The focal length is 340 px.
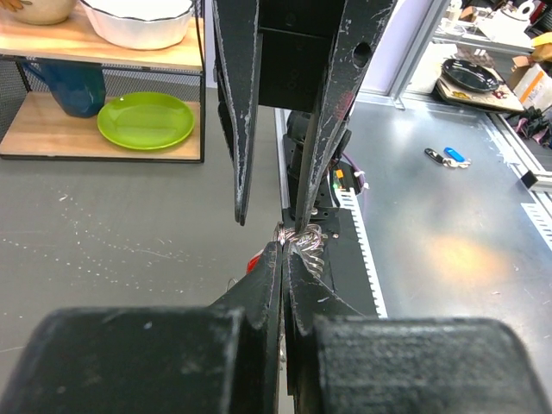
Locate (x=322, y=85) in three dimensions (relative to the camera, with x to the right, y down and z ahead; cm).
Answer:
(1.8, -5.3, 14.7)

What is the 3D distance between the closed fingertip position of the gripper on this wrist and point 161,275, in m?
0.316

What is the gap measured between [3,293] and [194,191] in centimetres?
25.9

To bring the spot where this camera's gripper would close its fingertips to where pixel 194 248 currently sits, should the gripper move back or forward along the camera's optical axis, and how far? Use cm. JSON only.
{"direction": "forward", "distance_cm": 30.4}

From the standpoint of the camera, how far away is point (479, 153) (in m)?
0.726

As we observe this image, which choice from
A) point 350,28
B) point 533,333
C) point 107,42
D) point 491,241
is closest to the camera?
point 350,28

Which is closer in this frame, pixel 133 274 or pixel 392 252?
pixel 133 274

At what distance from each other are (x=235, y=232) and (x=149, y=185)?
0.152m

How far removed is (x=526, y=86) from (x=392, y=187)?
2972mm

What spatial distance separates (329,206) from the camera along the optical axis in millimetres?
533

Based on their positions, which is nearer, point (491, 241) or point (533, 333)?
point (533, 333)

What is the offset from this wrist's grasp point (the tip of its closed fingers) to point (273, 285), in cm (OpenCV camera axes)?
(-0.3, 0.3, -5.4)

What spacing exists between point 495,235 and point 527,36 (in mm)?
976

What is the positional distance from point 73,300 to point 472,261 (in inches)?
21.93

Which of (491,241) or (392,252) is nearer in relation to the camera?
(392,252)

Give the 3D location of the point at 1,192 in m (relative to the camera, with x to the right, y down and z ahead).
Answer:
(-0.378, -0.020, 0.451)

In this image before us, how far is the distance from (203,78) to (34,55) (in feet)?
0.646

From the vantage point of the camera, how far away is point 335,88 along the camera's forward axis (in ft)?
0.463

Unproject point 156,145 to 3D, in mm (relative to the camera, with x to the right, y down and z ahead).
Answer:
(-197, -99, 535)

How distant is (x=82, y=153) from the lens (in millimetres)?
509

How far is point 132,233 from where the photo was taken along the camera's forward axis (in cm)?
45.0

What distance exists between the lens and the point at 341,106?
0.143 metres

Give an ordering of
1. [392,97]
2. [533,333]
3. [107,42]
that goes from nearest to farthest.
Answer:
[107,42] < [533,333] < [392,97]

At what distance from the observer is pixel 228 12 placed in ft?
0.432

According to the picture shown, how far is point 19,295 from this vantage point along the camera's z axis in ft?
1.226

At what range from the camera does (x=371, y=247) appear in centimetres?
50.6

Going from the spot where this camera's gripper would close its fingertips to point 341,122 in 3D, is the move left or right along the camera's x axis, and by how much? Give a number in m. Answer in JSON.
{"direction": "right", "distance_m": 0.026}
